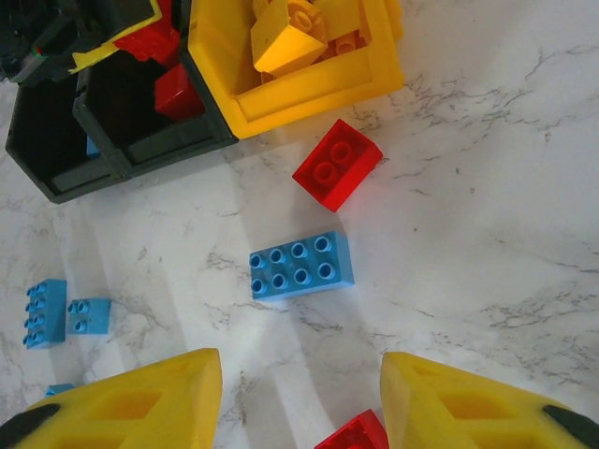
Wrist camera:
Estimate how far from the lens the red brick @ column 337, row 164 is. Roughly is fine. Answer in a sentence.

The red brick @ column 337, row 164 appears at a camera distance of 228 millimeters.

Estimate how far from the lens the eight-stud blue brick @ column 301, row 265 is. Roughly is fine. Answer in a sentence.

The eight-stud blue brick @ column 301, row 265 appears at a camera distance of 224 millimeters.

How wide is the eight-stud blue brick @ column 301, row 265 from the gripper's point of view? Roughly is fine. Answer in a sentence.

The width of the eight-stud blue brick @ column 301, row 265 is 31 millimeters.

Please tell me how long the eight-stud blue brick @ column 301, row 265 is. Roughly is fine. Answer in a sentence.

The estimate for the length of the eight-stud blue brick @ column 301, row 265 is 66 millimeters.

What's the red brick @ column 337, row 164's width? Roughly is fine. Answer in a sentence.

Side to side, the width of the red brick @ column 337, row 164 is about 48 millimeters.

